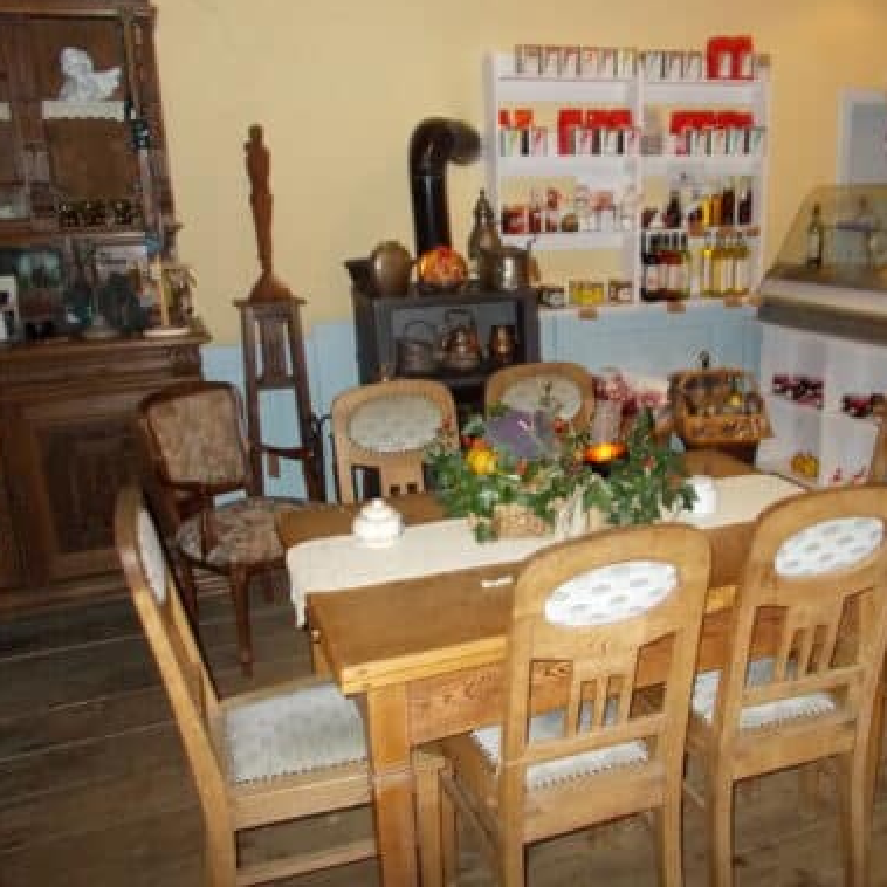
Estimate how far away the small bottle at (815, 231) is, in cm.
460.2
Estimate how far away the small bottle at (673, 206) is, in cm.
469.9
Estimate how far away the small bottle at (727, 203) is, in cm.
477.3
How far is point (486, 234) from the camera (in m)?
4.07
